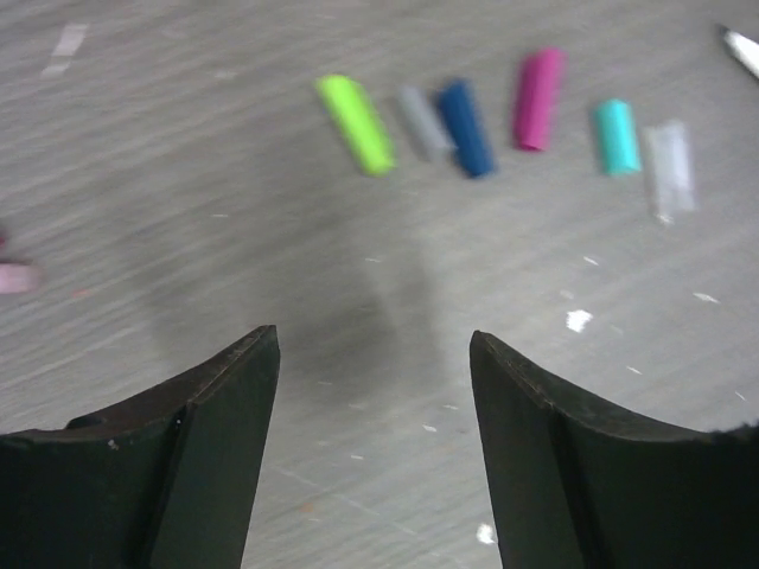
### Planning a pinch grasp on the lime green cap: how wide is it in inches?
0.7 inches

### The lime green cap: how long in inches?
1.7 inches

